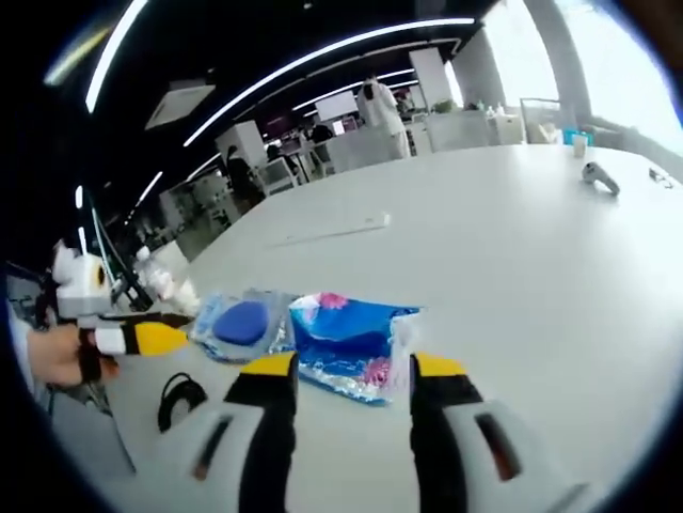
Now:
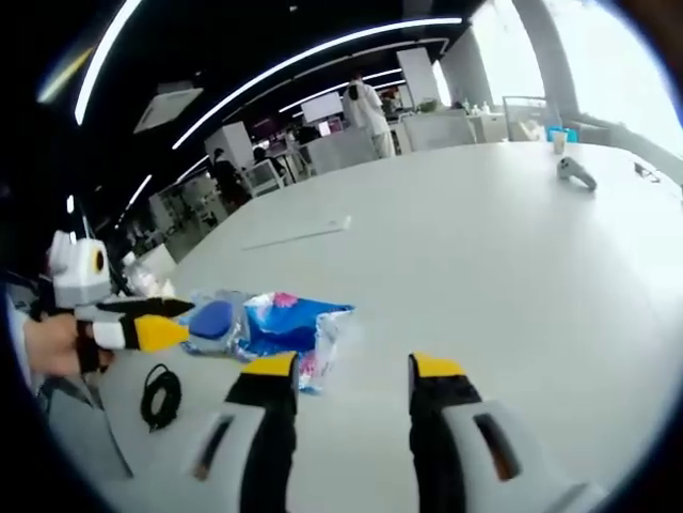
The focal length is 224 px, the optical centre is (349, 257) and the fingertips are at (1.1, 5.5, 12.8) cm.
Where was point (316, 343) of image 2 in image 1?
[391, 350]
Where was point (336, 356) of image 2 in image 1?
[404, 362]
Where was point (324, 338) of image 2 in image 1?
[398, 344]
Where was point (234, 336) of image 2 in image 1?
[276, 343]
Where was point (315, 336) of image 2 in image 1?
[389, 342]
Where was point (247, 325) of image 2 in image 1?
[291, 330]
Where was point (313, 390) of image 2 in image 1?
[382, 402]
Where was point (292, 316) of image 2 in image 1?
[346, 320]
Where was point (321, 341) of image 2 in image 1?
[395, 347]
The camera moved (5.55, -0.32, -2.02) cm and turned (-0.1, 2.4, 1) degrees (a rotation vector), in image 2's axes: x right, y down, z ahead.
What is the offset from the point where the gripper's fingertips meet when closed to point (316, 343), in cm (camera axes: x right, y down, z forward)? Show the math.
In image 1: (391, 350)
Lens distortion: too large to triangulate
Estimated depth: about 19.7 cm
Right of the camera: about -3.1 cm
Down from the camera: about 8.1 cm
Offset = (right, down, depth) - fingertips = (-3.1, 8.1, 19.7) - (1.1, 5.5, 12.8) = (-4.2, 2.6, 6.9) cm
Between the fingers? no
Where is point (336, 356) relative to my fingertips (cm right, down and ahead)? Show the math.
In image 1: (404, 362)
Lens distortion: too large to triangulate
Estimated depth: about 20.6 cm
Right of the camera: about -1.3 cm
Down from the camera: about 9.8 cm
Offset = (right, down, depth) - fingertips = (-1.3, 9.8, 20.6) - (1.1, 5.5, 12.8) = (-2.4, 4.3, 7.8) cm
Between the fingers? no
